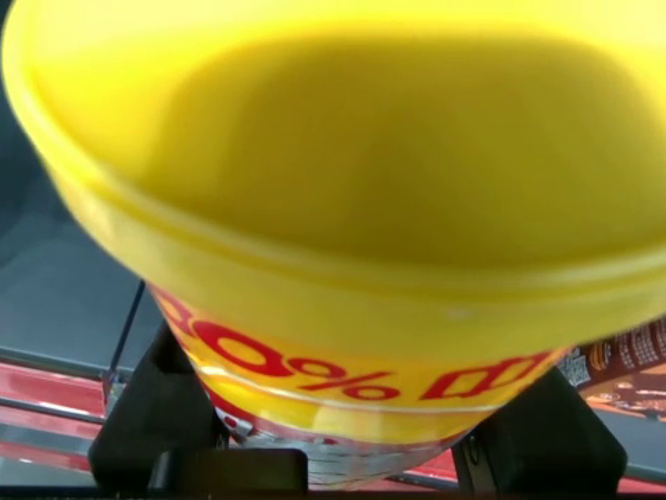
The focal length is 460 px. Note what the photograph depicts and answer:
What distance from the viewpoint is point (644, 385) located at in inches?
12.74

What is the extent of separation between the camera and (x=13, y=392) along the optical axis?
35.0 centimetres

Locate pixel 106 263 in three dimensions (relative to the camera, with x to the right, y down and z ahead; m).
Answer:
(-0.201, 0.012, 0.387)

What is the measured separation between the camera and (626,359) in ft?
1.01

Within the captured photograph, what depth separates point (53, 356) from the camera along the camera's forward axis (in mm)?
344

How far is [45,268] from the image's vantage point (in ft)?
1.23

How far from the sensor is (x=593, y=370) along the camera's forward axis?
337mm

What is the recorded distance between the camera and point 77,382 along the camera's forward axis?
34.0 centimetres

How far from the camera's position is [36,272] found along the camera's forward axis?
1.226ft

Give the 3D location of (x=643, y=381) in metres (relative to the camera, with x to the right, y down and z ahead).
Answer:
(0.206, 0.088, 0.315)

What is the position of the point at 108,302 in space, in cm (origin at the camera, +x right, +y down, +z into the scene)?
(-19.0, 4.4, 37.1)

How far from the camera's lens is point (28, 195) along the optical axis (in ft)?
1.34
